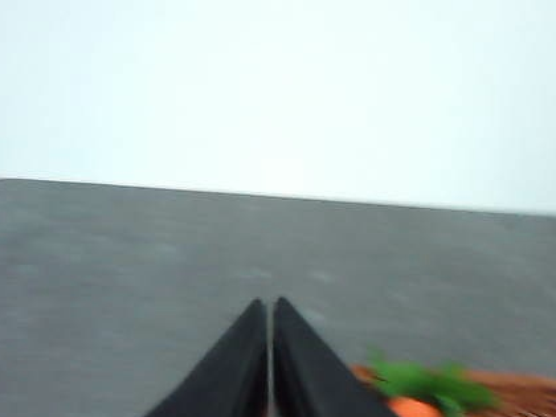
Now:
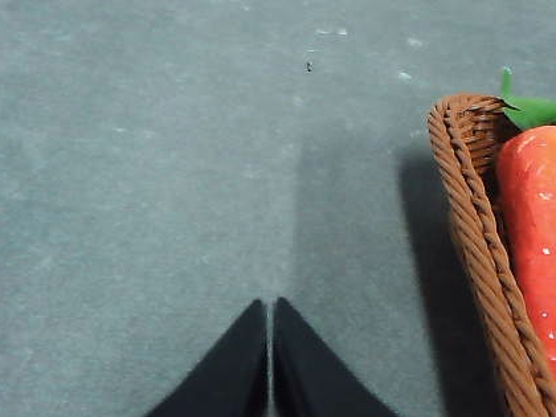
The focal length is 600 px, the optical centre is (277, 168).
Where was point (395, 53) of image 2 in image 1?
[306, 292]
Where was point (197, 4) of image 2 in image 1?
[138, 262]
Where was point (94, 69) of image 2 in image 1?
[52, 352]
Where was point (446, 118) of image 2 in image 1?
hidden
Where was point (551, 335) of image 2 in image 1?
out of view
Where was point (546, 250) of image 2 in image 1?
out of view
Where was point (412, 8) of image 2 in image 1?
[320, 238]
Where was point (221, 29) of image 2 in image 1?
[159, 288]
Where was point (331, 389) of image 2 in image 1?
on the gripper
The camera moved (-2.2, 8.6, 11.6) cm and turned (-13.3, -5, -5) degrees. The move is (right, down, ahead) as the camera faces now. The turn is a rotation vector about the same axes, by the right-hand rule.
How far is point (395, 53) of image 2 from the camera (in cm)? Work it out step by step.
Same point in image 1: (306, 292)
Lens distortion: small
With the camera's turn undone = (306, 292) rotated by (13.3, 5, 5) degrees = (353, 156)
Shift in y = 156 - 53 = 103 px
Pixels from centre = 156 - 168 = -12 px
Depth = (focal length * move down - pixels from centre * move ahead) / shift = (600 * 8.6 - (-12) * 11.6) / 103 = (5160 - (-139.2)) / 103 = 5299.2 / 103 = 51.4 cm
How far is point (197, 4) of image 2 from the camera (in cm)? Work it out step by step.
Same point in image 1: (138, 262)
Lens distortion: small
With the camera's turn undone = (138, 262) rotated by (13.3, 5, 5) degrees = (192, 112)
Shift in y = 112 - 4 = 108 px
Pixels from centre = 112 - 168 = -56 px
Depth = (focal length * move down - pixels from centre * move ahead) / shift = (600 * 8.6 - (-56) * 11.6) / 108 = (5160 - (-649.6)) / 108 = 5809.6 / 108 = 53.8 cm
